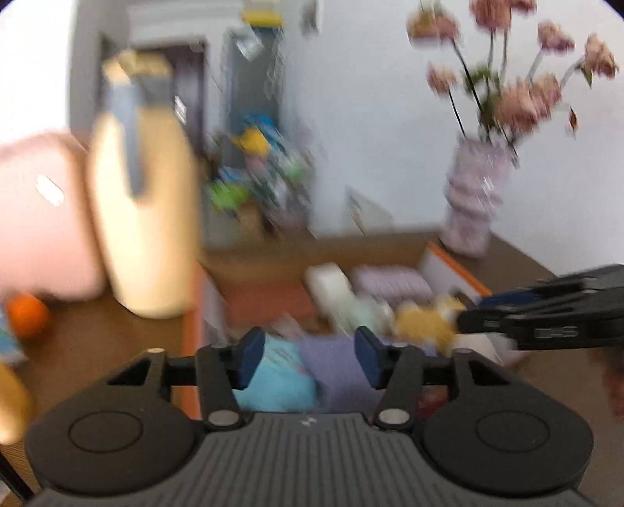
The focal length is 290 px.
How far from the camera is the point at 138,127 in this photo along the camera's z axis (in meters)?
0.207

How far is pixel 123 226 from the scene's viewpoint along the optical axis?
274 millimetres

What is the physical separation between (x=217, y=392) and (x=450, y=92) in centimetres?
59.2

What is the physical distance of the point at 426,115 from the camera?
886mm

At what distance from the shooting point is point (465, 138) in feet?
1.522

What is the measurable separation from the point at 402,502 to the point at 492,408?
3.6cm

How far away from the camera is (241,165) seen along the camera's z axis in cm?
273.1

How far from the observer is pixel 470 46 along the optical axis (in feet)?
1.918

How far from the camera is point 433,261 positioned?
1.299 feet

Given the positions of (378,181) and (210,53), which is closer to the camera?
(378,181)

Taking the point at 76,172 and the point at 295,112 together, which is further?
the point at 295,112

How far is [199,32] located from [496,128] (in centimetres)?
447.7

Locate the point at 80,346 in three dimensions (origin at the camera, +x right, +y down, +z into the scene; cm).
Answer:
(-28.4, 10.5, 26.7)

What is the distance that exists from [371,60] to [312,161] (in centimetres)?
89.4

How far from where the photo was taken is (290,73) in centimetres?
214.0

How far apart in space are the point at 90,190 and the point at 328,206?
5.097 ft

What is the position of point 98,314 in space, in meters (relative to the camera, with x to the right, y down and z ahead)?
(-0.293, 0.073, 0.320)

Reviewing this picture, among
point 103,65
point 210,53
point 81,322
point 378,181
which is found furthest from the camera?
point 210,53

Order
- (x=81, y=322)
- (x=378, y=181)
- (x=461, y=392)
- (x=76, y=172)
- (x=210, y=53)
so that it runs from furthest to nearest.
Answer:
(x=210, y=53)
(x=378, y=181)
(x=81, y=322)
(x=76, y=172)
(x=461, y=392)

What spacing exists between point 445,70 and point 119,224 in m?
0.578

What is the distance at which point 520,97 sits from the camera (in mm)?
272

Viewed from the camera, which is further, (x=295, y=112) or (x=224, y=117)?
(x=224, y=117)

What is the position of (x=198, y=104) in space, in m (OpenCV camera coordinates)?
(-1.637, -2.298, 3.610)
